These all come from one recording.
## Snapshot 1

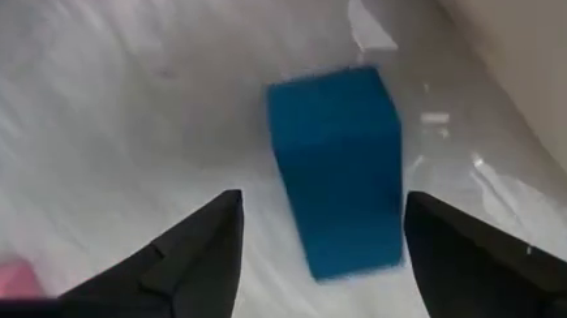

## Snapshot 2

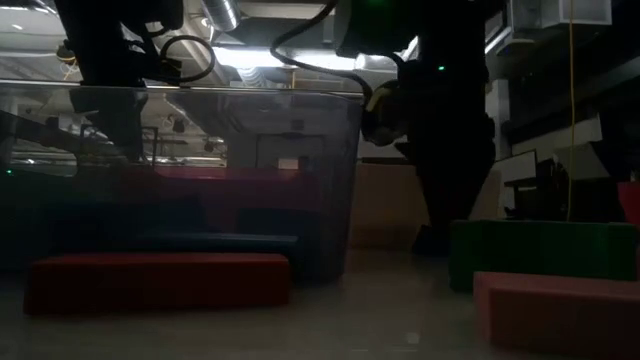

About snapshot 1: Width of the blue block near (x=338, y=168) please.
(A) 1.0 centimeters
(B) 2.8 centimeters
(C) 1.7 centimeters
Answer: (B)
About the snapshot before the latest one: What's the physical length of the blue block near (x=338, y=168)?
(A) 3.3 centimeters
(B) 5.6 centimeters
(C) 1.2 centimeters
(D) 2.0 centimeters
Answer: (B)
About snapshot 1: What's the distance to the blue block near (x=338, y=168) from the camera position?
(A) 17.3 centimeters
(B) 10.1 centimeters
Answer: (B)
